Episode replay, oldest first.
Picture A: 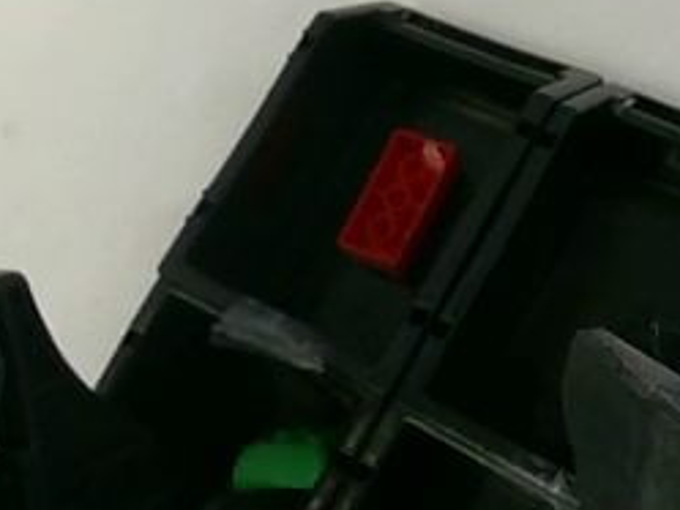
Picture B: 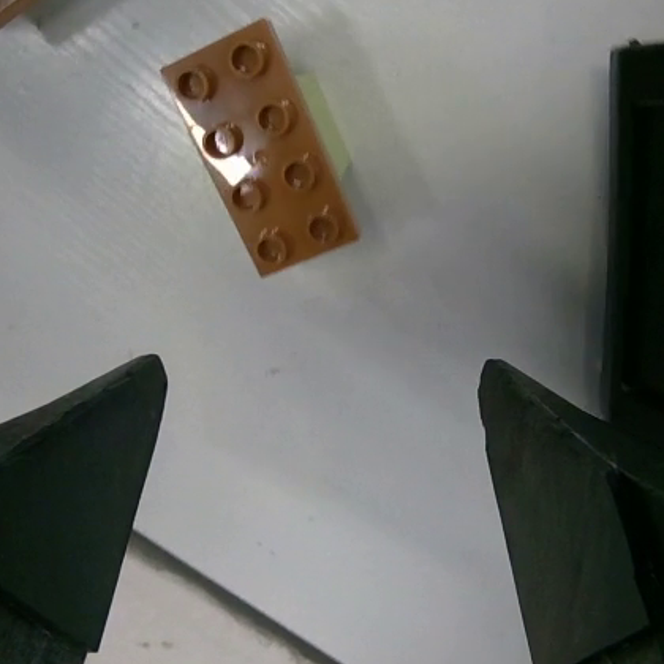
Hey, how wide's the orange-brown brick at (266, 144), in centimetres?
3.1 cm
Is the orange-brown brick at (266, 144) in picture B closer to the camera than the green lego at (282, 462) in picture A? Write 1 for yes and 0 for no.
1
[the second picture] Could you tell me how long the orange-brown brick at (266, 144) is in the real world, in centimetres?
6.1 cm
